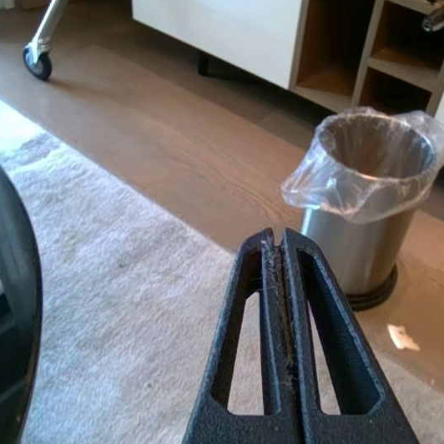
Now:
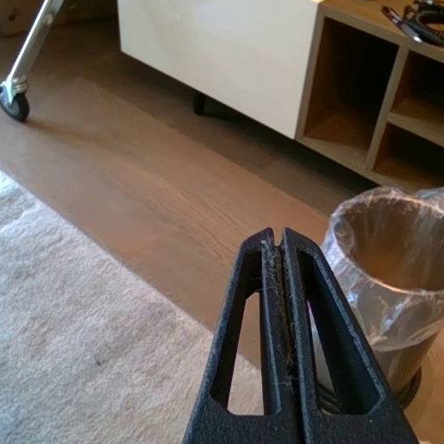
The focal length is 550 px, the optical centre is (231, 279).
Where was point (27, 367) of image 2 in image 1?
[61, 269]
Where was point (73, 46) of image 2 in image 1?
[88, 18]
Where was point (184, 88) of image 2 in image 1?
[189, 51]
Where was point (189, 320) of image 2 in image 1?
[198, 235]
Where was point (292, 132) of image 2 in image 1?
[286, 82]
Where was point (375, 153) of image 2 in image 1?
[358, 95]
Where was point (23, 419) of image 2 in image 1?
[59, 306]
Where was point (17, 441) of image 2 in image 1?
[55, 322]
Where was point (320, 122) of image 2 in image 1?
[311, 74]
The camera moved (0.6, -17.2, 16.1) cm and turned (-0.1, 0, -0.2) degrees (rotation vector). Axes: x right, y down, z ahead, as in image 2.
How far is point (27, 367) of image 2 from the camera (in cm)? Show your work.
In image 1: (61, 269)
Lens distortion: small
With the camera's turn undone = (61, 269) rotated by (0.1, 0, 0.2) degrees = (61, 267)
Shift in y = 267 - 367 = -100 px
Pixels from centre = 267 - 279 = -12 px
Depth = (focal length × move down - pixels from centre × move ahead) / shift = (550 × (-17.2) - (-12) × 16.1) / (-100) = (-9460 - (-193.2)) / (-100) = -9266.8 / (-100) = 92.7 cm
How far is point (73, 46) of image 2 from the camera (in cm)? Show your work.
In image 1: (88, 18)
Lens distortion: small
With the camera's turn undone = (88, 18) rotated by (0.1, 0, 0.2) degrees = (89, 16)
Shift in y = 16 - 46 = -30 px
Pixels from centre = 16 - 279 = -263 px
Depth = (focal length × move down - pixels from centre × move ahead) / shift = (550 × (-17.2) - (-263) × 16.1) / (-30) = (-9460 - (-4234.3)) / (-30) = -5225.7 / (-30) = 174.2 cm
